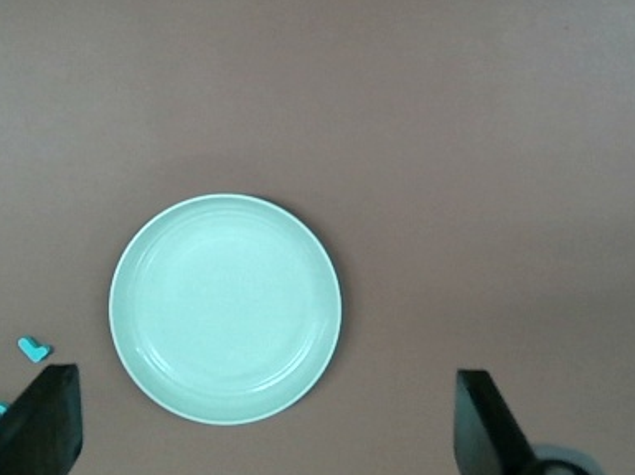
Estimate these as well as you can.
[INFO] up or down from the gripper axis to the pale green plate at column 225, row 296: down
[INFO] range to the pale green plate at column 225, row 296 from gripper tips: 41.3cm
